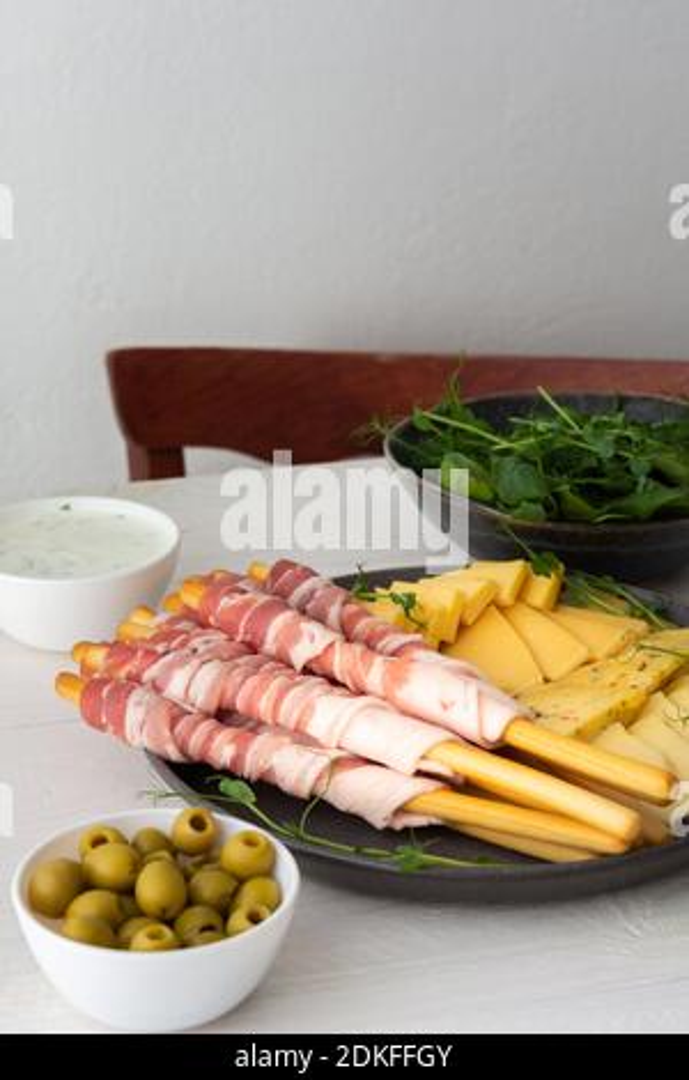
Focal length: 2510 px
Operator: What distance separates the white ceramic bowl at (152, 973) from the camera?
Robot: 30.6 in or so.
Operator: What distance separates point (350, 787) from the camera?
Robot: 34.7 in or so.
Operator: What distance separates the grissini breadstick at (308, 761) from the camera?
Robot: 34.9 in or so.
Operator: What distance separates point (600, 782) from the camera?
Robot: 34.5 in or so.
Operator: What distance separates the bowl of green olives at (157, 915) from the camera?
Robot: 31.6 in or so.
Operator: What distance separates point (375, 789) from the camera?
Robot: 34.5 in or so.
